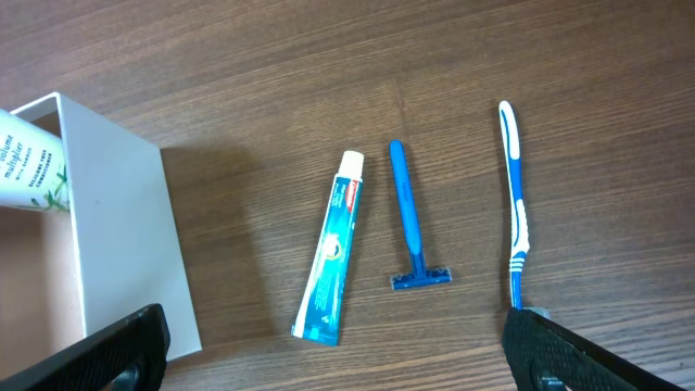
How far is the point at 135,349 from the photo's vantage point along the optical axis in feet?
0.258

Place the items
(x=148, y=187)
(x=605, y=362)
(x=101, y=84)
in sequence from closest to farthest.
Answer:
(x=605, y=362)
(x=148, y=187)
(x=101, y=84)

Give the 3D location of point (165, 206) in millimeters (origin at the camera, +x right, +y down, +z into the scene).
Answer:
(-154, 11, 303)

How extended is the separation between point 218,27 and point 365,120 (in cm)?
18.5

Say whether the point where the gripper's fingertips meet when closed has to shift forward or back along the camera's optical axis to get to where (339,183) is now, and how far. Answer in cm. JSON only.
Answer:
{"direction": "forward", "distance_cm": 17.2}

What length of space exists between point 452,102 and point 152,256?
0.875 ft

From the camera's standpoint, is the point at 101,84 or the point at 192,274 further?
the point at 101,84

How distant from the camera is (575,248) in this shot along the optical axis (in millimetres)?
247

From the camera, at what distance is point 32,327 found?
0.997 feet

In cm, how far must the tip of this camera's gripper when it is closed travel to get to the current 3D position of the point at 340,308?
17.1

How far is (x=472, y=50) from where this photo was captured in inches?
11.70

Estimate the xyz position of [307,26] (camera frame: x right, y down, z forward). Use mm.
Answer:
(-34, -159, 332)

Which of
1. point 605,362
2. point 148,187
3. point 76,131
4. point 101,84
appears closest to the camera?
point 605,362

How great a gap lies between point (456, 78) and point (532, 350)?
0.835ft

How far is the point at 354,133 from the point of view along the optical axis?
11.70 inches

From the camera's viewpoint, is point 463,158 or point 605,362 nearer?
point 605,362

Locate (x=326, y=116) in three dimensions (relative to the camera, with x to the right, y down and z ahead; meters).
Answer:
(-0.015, -0.067, 0.305)

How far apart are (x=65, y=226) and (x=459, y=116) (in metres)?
0.367

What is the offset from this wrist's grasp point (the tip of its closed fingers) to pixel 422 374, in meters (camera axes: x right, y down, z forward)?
(0.055, 0.091, 0.150)

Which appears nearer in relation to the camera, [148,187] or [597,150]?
[597,150]

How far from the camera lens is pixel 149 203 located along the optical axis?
0.283m

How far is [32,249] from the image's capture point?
12.75 inches

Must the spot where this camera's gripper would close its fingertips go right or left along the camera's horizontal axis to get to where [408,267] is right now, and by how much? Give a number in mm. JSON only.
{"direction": "right", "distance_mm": 49}

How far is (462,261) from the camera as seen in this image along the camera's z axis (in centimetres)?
25.8

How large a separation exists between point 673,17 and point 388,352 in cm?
34.0

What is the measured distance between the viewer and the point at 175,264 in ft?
0.951

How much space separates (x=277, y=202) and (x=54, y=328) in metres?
0.222
